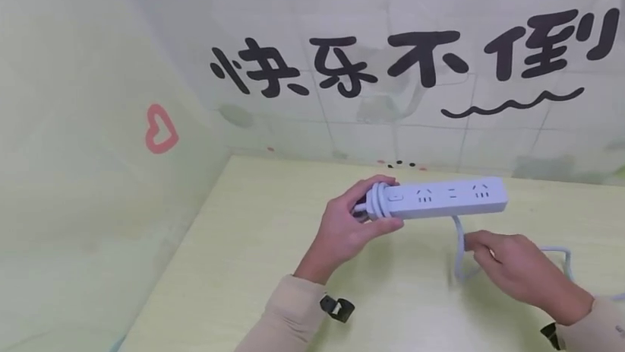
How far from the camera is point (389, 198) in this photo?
45.1 centimetres

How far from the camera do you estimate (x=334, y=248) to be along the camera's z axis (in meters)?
0.437

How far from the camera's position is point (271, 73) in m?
0.579

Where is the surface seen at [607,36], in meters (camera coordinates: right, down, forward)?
(0.362, -0.193, 0.397)

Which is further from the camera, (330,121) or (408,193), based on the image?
(330,121)

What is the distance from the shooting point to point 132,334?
61.9cm

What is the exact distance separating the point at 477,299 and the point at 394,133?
1.098 feet

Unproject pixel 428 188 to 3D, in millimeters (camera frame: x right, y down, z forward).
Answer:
(147, 18, 446)

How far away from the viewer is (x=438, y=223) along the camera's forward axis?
2.018ft

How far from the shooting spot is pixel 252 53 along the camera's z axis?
1.823ft

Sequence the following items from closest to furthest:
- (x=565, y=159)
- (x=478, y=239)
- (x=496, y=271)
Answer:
(x=496, y=271), (x=478, y=239), (x=565, y=159)

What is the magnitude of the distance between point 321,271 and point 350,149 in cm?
32.8

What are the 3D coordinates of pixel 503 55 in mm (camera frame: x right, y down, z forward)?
(248, -176, 444)

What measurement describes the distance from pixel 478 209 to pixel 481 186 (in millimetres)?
35

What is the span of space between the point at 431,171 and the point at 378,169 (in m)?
0.108

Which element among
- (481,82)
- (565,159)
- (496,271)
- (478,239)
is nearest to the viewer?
(496,271)

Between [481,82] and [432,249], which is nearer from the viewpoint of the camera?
[481,82]

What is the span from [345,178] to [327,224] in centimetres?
28.8

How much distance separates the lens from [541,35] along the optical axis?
0.409 meters

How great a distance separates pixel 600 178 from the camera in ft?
1.888

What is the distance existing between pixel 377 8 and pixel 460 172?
382 millimetres

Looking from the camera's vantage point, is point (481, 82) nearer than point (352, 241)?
No

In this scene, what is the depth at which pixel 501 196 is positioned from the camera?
0.409m
